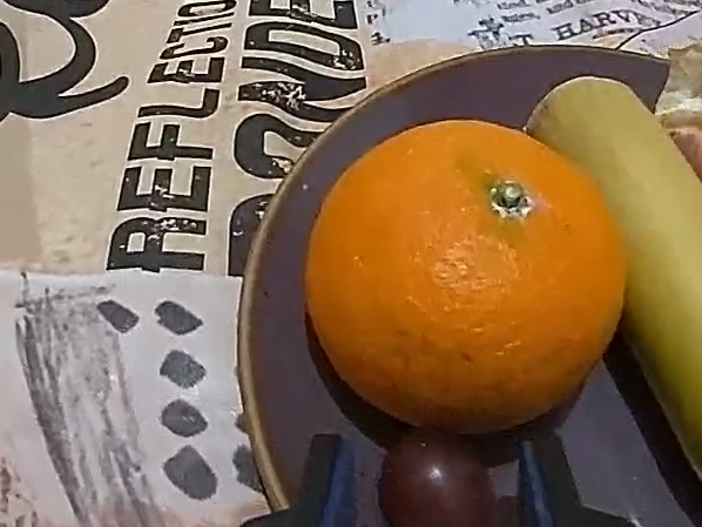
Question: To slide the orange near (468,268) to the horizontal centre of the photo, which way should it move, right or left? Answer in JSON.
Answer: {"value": "left"}

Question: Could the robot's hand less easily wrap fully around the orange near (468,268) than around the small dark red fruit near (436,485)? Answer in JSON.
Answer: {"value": "yes"}

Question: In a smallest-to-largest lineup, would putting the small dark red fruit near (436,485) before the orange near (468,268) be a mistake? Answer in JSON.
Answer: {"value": "no"}

